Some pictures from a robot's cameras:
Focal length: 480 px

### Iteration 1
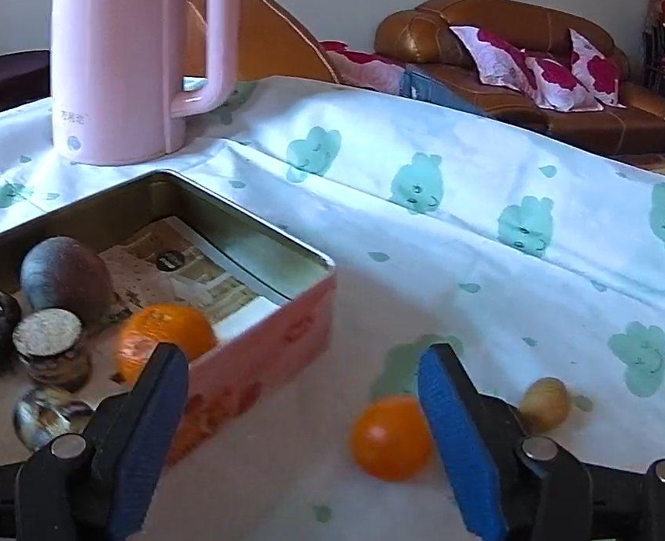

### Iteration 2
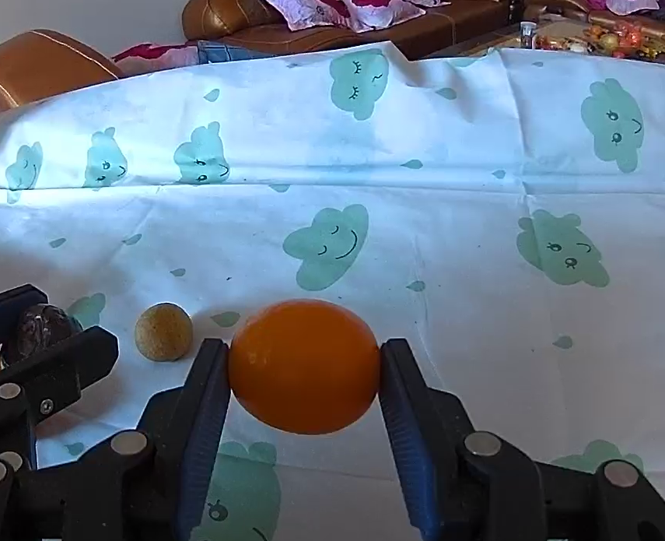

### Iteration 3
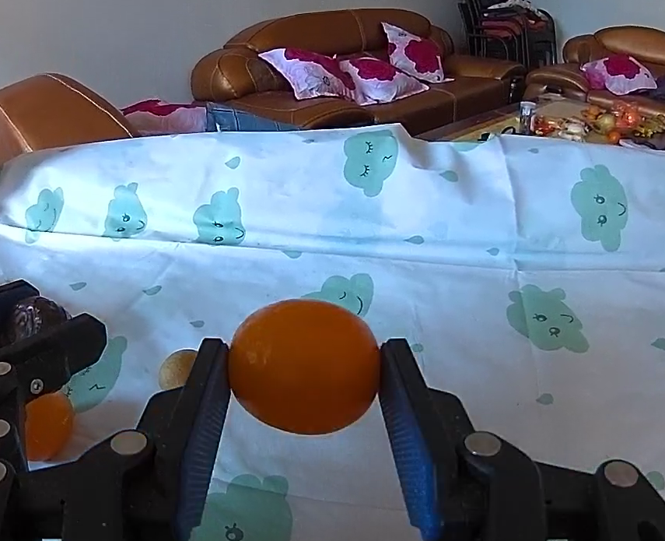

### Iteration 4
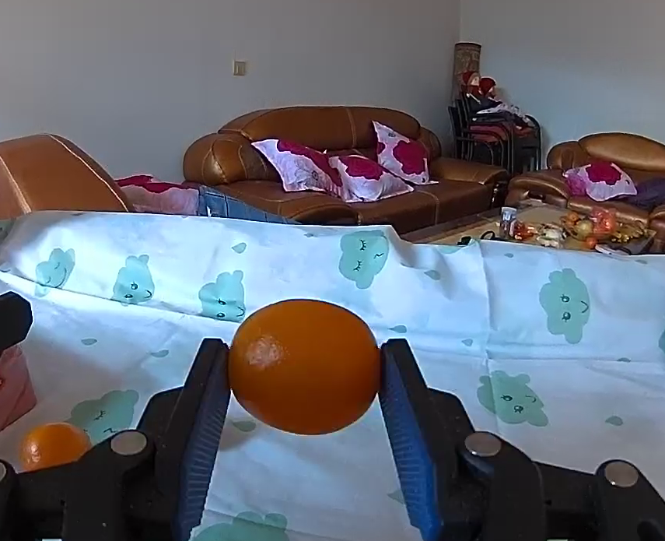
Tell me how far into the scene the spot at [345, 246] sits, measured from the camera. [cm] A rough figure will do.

41

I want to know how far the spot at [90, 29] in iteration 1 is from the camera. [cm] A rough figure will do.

33

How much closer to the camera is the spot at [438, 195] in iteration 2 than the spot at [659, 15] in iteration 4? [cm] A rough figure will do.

256

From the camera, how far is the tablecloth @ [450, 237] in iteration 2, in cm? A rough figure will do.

25

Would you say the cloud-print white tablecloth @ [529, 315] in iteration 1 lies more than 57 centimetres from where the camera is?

Nope.

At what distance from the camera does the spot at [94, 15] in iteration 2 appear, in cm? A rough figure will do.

188

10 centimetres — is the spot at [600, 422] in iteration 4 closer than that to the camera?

Nope.

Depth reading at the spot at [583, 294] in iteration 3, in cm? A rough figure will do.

27

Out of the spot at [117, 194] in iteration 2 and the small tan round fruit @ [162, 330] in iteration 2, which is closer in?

small tan round fruit @ [162, 330] in iteration 2

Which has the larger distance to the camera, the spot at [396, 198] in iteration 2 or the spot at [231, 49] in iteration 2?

spot at [231, 49] in iteration 2

